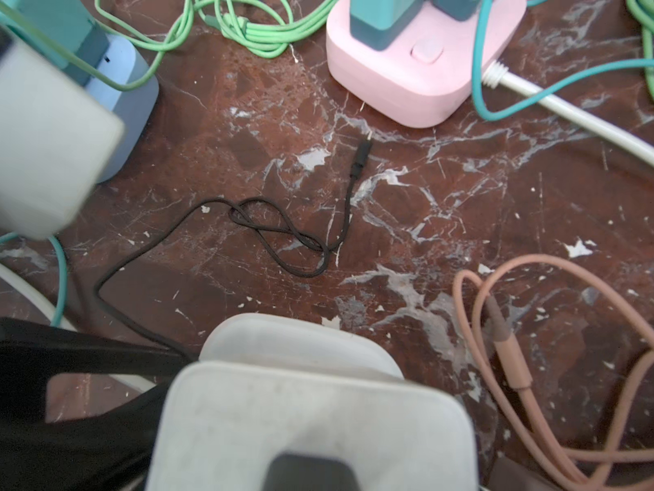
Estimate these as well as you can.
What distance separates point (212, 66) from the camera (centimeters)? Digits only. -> 21
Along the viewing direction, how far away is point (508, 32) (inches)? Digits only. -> 7
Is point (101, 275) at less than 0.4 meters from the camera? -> yes
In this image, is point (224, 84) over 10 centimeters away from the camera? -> yes
